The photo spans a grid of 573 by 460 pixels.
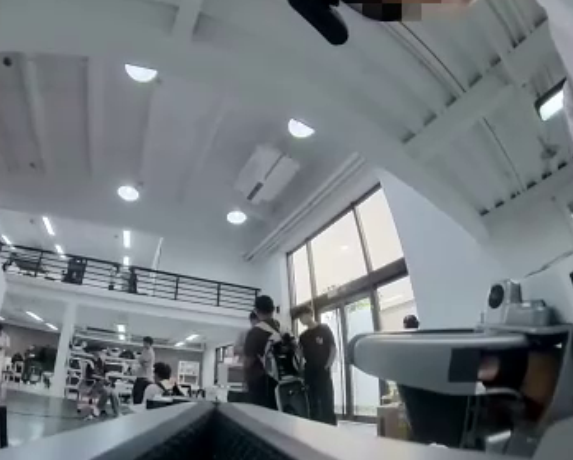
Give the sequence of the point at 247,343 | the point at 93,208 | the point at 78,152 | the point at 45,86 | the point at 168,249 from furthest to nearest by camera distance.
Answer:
the point at 168,249
the point at 93,208
the point at 78,152
the point at 45,86
the point at 247,343

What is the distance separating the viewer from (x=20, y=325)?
2.991m

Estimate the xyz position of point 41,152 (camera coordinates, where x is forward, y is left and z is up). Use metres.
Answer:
(3.284, 4.385, 1.787)

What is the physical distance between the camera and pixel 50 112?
2.885 metres

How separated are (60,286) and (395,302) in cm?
654.0

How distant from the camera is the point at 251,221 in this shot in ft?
19.965

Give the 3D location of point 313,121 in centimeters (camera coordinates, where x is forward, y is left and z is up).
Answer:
(172.8, -20.1, 73.4)

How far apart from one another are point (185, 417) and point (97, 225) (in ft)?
19.765

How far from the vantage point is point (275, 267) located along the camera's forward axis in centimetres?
666.7

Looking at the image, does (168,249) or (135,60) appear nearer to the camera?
(135,60)

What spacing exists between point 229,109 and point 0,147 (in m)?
4.490

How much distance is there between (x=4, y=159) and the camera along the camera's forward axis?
2969 millimetres

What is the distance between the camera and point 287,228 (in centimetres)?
612.6

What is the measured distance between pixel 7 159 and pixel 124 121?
2.768m

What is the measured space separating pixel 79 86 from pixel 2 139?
7.022 ft

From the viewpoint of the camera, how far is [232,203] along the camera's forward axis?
5.504 m

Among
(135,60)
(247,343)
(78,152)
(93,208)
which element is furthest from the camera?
(93,208)

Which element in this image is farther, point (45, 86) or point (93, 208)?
point (93, 208)

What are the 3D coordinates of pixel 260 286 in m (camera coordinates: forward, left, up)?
(6.632, 0.657, -1.504)

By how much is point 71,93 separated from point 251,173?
3.449m

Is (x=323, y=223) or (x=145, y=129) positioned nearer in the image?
(x=145, y=129)

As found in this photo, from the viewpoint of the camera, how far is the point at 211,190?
507.9 cm

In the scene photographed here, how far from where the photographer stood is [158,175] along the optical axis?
4.497 meters
